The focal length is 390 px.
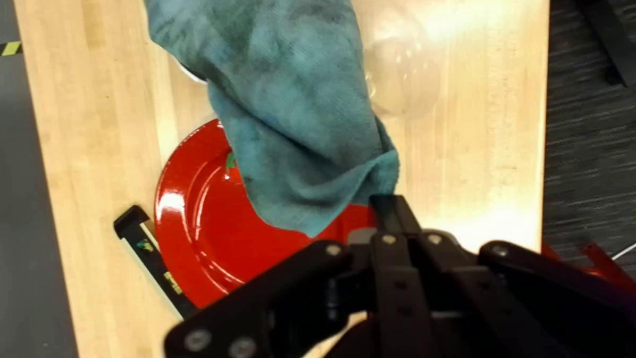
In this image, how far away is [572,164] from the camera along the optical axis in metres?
1.338

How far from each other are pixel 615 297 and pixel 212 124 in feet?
1.290

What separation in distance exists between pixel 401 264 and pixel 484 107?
328 millimetres

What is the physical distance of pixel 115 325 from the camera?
0.542 meters

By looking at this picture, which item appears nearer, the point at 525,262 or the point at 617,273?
the point at 525,262

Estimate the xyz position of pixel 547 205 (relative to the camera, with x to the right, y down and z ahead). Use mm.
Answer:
(816, 95, 1385)

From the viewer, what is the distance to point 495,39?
375mm

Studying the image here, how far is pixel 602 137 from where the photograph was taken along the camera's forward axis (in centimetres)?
130.2

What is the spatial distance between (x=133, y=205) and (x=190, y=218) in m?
0.091

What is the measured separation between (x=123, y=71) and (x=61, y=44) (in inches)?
3.60

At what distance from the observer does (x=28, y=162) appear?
1885mm

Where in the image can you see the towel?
[298,95]

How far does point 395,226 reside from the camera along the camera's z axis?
137 millimetres

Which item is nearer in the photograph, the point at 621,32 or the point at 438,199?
the point at 438,199

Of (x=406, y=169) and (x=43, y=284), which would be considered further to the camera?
(x=43, y=284)

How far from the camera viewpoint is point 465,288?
0.309 ft

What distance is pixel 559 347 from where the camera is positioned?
2.92 inches

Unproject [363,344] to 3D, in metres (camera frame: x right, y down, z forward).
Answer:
(0.010, 0.036, 0.085)
